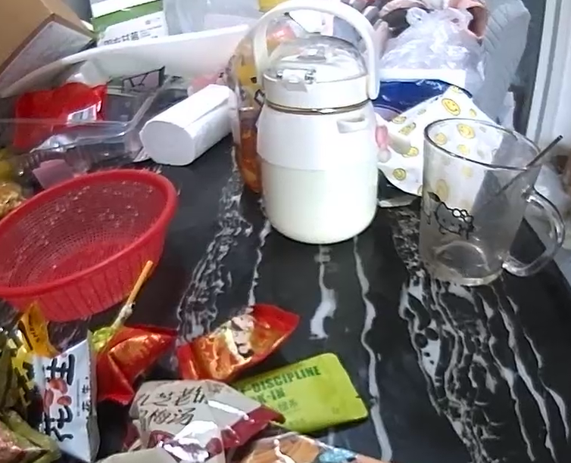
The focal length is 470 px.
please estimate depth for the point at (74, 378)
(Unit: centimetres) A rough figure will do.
24
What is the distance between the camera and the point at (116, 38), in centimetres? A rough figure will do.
73
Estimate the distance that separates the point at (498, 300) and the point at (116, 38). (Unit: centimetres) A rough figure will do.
73
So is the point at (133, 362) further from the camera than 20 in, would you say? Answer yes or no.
No.
